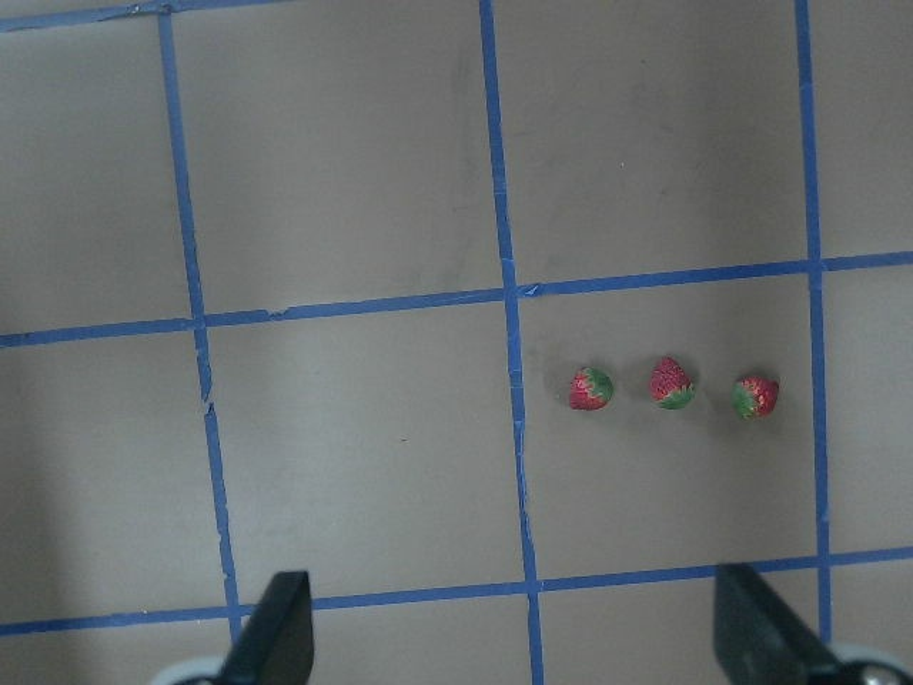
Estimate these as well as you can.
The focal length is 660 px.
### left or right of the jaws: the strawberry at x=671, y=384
I'm going with right.

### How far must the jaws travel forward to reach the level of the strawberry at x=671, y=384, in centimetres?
The strawberry at x=671, y=384: 33.5 cm.

